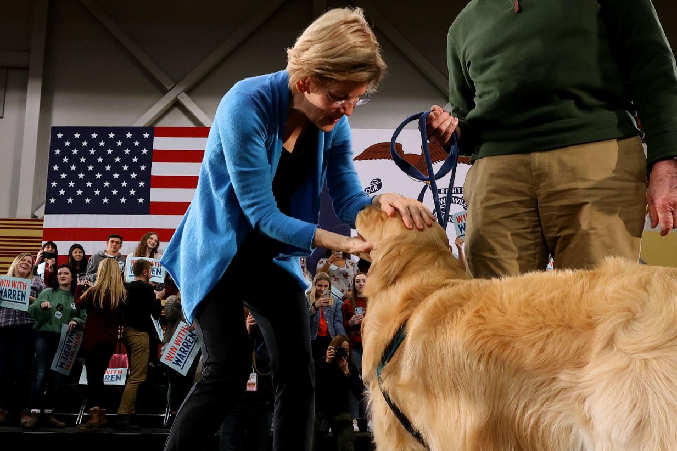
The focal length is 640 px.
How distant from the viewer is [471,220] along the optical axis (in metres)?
2.22

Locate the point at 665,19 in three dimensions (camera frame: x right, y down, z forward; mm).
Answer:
(5168, -3208, 10919)

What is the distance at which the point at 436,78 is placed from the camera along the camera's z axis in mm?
10163

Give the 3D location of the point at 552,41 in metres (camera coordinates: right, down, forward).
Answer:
(0.66, -0.56, 2.11)

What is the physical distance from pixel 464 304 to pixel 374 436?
0.53 meters

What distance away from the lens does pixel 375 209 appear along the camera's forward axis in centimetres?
200

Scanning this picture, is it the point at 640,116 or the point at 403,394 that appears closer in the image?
the point at 403,394

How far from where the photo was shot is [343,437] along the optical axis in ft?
15.4

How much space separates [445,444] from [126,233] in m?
8.06

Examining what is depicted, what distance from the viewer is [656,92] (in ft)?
6.80

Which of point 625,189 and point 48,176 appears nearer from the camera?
point 625,189

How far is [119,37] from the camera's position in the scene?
10005mm

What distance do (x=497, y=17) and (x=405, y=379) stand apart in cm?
129

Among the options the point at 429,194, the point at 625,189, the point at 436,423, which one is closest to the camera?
the point at 436,423

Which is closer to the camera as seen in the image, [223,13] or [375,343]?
[375,343]

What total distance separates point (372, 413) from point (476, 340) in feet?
1.53

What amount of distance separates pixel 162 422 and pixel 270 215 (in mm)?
4692

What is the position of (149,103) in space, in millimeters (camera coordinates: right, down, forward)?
(-2927, -1838, 9919)

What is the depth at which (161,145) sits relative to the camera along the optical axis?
9.45m

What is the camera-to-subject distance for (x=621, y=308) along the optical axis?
1314mm

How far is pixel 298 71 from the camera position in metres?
2.14

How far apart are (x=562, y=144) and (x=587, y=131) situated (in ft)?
0.26

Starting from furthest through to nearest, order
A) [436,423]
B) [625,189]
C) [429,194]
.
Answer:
1. [429,194]
2. [625,189]
3. [436,423]
